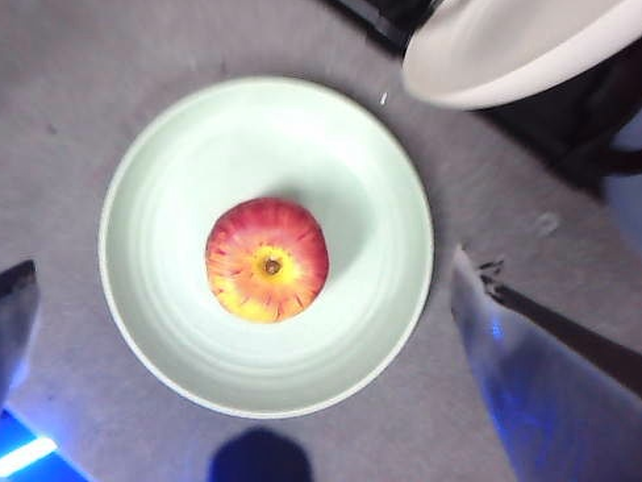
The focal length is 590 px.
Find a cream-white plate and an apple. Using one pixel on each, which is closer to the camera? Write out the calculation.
Cream-white plate: at (247, 138), depth ≈ 38.4 cm
Apple: at (265, 245), depth ≈ 31.3 cm
Depths: 31.3 < 38.4
Answer: apple
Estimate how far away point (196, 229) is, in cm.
38.0
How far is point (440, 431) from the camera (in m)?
0.361
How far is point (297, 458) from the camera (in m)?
0.362
